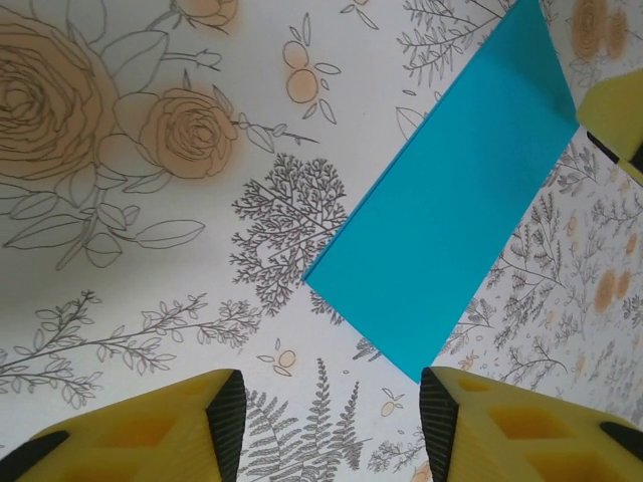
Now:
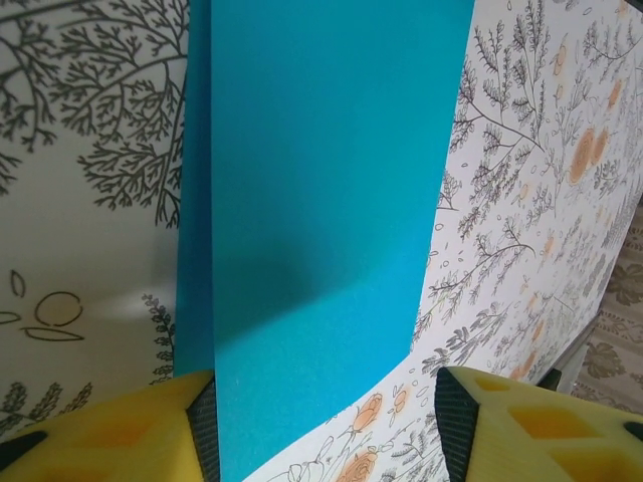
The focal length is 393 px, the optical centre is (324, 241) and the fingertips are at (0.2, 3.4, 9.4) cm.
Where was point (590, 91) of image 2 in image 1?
[604, 244]
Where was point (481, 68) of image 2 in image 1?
[508, 238]
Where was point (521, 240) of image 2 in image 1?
[551, 356]
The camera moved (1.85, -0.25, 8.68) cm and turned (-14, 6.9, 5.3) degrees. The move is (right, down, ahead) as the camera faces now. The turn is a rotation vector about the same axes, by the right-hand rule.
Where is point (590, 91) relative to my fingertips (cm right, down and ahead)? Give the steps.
Same point in image 1: (604, 244)
Lens distortion: small
Without the rotation = (604, 244) rotated by (14, -6.9, -5.3) degrees = (541, 126)
Parallax in x = 541 - 590 = -49 px
Pixels from centre = 541 - 324 = 217 px
Depth = (focal length · move right - pixels from centre · move ahead) / parallax = (393 · 1.85 - 217 · 8.68) / (-49) = (727.05 - 1883.56) / (-49) = -1156.51 / (-49) = 23.6 cm
Right of the camera ≈ 16.2 cm
Down from the camera ≈ -9.1 cm
From the fingertips = (right, down, depth) - fingertips = (16.2, -9.1, 23.6) - (0.2, 3.4, 9.4) = (16.0, -12.5, 14.2) cm
Between the fingers? no
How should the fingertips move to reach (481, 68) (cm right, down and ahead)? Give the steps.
Same point in image 1: (508, 238)
Lens distortion: small
Without the rotation = (508, 238) rotated by (14, -6.9, -5.3) degrees = (453, 127)
Parallax in y = 127 - 68 = 59 px
Pixels from centre = 127 - 241 = -114 px
Depth = (focal length · move down - pixels from centre · move ahead) / parallax = (393 · (-0.25) - (-114) · 8.68) / 59 = (-98.25 - (-989.52)) / 59 = 891.27 / 59 = 15.1 cm
Right of the camera = (x - centre x) · depth / focal length = (481 - 324) · 15.1 / 393 = 6.0 cm
Down from the camera = (y - centre y) · depth / focal length = (68 - 241) · 15.1 / 393 = -6.6 cm
From the fingertips = (right, down, depth) - fingertips = (6.0, -6.6, 15.1) - (0.2, 3.4, 9.4) = (5.8, -10.0, 5.7) cm
Between the fingers? no
